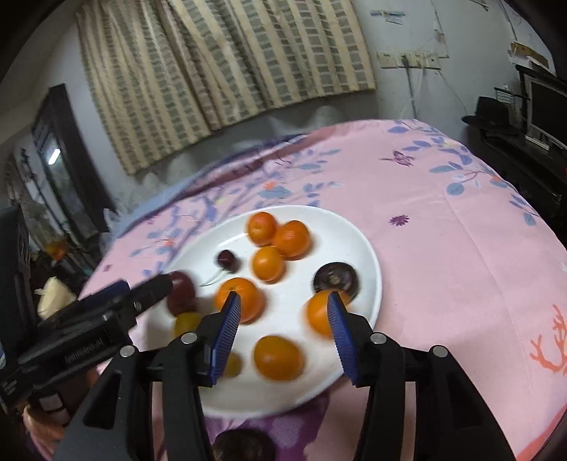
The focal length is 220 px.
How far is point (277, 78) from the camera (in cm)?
71.5
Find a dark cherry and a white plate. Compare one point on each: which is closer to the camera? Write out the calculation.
Dark cherry: at (227, 260), depth ≈ 25.4 cm
White plate: at (247, 396), depth ≈ 14.1 cm
Comparison: 14.1 < 25.4
Answer: white plate
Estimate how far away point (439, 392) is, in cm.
4.4
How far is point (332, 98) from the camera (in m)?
0.828
